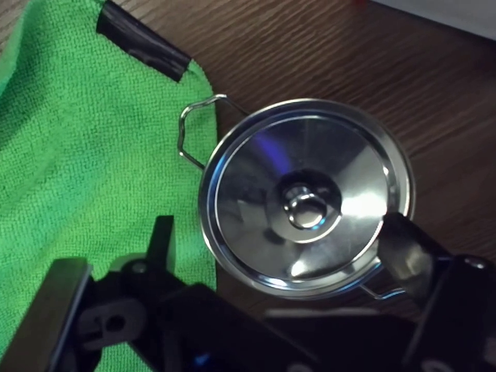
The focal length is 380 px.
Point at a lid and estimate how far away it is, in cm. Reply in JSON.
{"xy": [308, 176], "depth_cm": 18.8}
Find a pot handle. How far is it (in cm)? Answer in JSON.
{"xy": [220, 97], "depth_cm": 17.9}
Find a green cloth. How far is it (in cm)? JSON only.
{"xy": [36, 171], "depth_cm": 20.8}
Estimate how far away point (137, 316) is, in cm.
10.3
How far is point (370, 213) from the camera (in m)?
0.19
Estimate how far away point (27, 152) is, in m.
0.21
